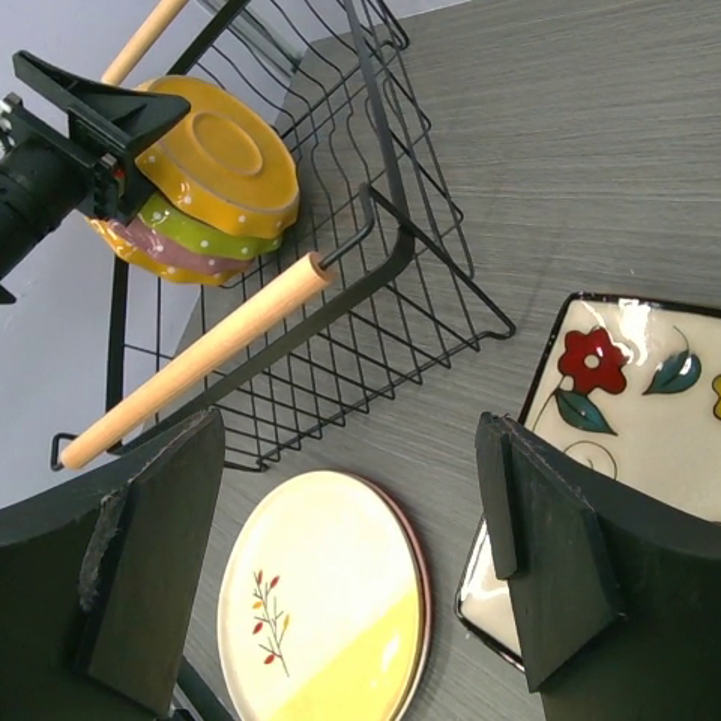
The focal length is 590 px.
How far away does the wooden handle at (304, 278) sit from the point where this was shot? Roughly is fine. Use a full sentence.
The wooden handle at (304, 278) lies at roughly 28 cm from the camera.
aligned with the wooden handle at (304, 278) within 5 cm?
No.
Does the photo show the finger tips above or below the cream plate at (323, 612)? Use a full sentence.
The finger tips appear above the cream plate at (323, 612) in the photo.
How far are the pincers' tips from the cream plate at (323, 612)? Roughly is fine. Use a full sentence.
Measured at the fingertips, my distance to the cream plate at (323, 612) is 34 cm.
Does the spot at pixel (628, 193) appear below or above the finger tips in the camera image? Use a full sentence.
In the camera image, the spot at pixel (628, 193) is above the finger tips.
